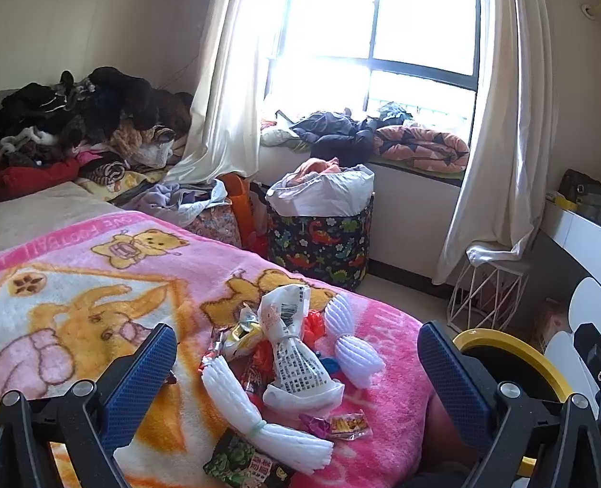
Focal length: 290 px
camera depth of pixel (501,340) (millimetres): 388
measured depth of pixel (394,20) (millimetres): 1800
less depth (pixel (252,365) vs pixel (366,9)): pixel (252,365)
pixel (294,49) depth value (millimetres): 2276
